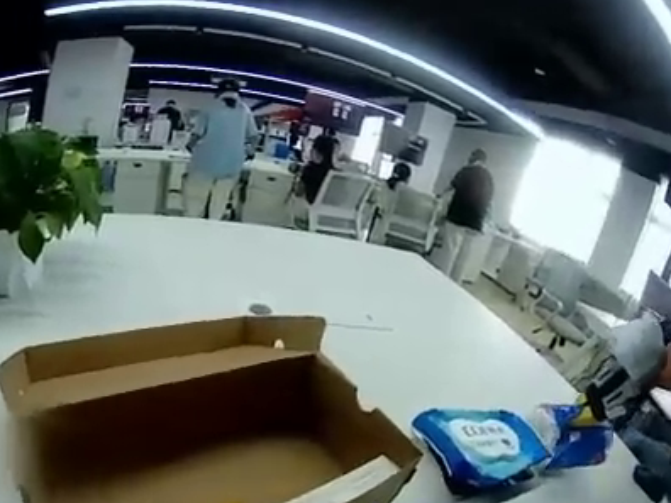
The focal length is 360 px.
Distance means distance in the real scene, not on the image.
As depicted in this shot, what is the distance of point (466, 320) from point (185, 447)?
2.317ft

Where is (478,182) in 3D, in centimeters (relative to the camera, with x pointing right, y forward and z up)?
(130.4, 308.9, 69.8)

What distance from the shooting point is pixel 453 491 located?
0.997ft

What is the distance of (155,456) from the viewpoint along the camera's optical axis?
0.254 m

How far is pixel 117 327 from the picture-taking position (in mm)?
431

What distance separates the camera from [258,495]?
0.824 ft

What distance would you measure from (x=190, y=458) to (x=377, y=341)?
0.385m

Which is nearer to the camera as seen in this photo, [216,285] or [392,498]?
[392,498]

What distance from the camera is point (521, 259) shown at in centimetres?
384.1

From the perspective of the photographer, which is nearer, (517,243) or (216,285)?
(216,285)

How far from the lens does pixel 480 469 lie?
0.297m

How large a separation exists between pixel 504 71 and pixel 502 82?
279 mm

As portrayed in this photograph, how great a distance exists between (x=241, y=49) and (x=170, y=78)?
54.11 inches

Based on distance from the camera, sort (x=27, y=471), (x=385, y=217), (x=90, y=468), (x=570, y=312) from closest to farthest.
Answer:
(x=27, y=471)
(x=90, y=468)
(x=570, y=312)
(x=385, y=217)

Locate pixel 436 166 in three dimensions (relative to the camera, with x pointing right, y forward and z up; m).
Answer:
(1.659, 5.705, 1.469)

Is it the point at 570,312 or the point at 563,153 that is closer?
the point at 570,312

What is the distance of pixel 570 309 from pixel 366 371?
267.4cm

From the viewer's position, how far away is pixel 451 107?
524.2 cm

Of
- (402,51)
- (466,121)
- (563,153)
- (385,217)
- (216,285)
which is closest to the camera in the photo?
(216,285)

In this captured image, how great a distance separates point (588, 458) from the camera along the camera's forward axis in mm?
348

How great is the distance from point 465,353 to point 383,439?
1.394 feet

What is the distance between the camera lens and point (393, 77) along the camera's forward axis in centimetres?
471.4

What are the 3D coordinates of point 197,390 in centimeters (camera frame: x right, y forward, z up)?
(-11.6, 26.7, -11.3)
